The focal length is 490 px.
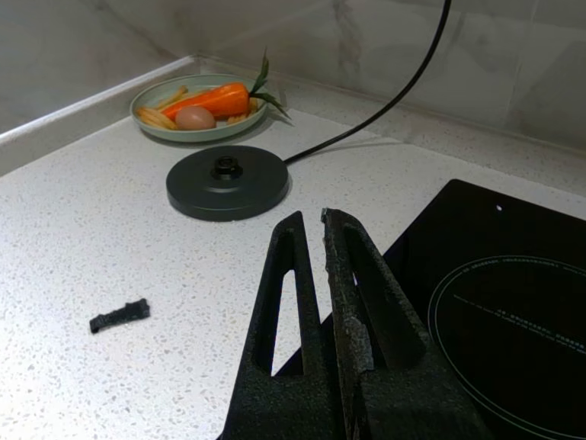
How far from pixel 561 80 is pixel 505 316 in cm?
27.5

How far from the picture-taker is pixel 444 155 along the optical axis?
62.2 cm

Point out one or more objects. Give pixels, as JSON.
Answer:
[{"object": "black glass hob", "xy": [554, 329]}]

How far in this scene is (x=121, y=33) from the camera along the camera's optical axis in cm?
70.0

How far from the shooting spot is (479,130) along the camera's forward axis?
0.599 m

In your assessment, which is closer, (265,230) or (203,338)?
(203,338)

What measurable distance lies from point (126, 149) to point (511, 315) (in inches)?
19.95

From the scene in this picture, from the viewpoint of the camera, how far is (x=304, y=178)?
591mm

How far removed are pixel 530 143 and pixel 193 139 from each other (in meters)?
0.411

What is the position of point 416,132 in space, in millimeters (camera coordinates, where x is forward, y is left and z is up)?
(641, -158, 113)

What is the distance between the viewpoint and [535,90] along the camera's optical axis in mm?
542

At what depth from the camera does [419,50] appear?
59.9 centimetres

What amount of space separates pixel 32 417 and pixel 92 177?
0.328 m

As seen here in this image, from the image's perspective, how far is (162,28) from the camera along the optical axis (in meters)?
0.755

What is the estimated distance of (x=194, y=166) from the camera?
0.586m

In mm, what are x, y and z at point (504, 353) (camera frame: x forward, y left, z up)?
(377, -163, -103)

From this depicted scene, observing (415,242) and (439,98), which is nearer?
(415,242)

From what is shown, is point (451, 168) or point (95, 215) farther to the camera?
point (451, 168)
